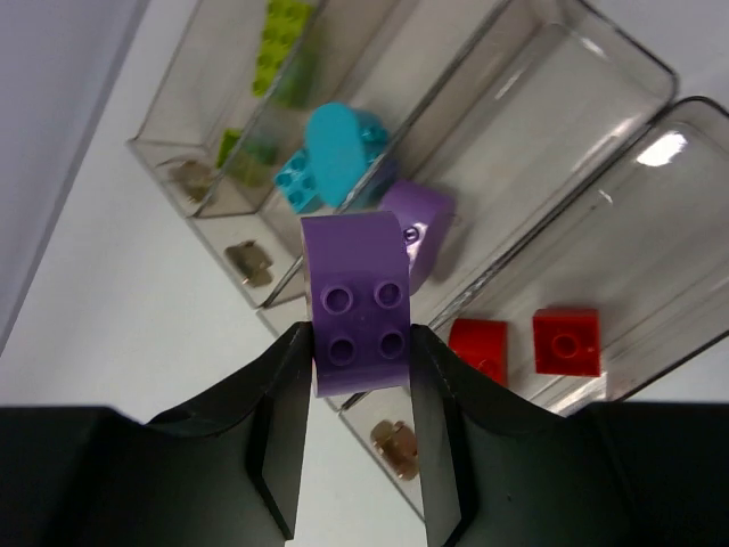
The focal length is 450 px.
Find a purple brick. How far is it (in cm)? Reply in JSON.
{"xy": [355, 255], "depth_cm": 13.8}
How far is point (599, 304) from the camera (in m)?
0.241
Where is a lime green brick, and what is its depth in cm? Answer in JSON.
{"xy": [287, 17], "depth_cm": 28.2}
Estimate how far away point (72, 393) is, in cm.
54.7
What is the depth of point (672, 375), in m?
0.231
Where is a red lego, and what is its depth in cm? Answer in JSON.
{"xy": [565, 333], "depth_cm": 23.0}
